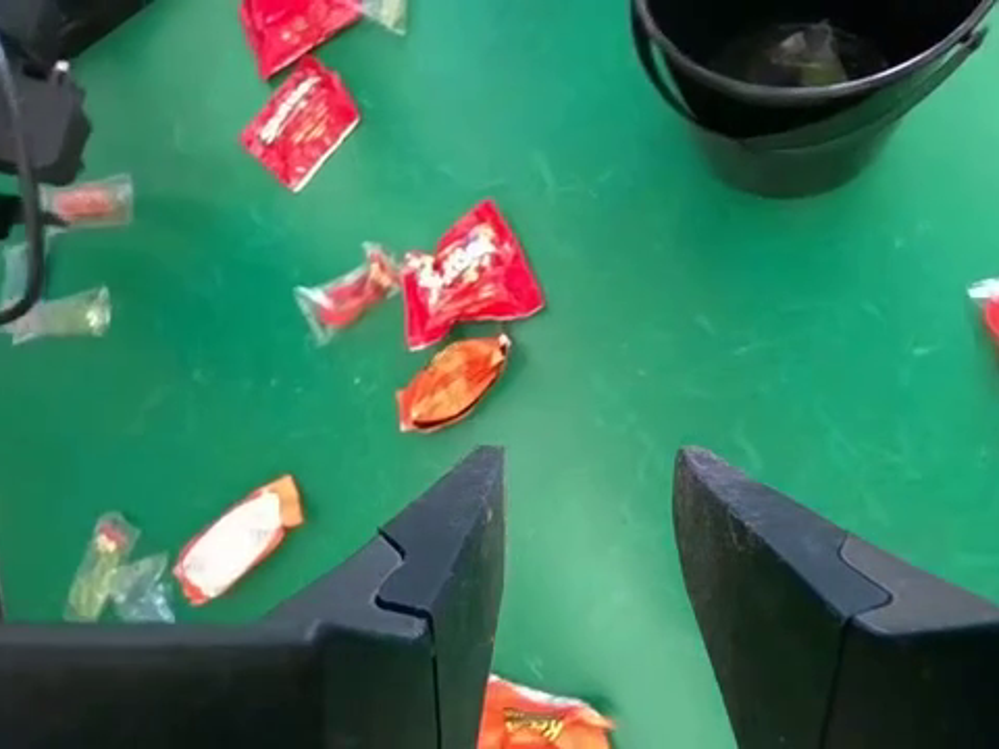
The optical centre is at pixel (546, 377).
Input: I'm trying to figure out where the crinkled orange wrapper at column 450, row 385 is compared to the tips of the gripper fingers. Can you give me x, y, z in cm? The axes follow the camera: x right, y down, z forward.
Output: (-6.1, -1.1, 26.5)
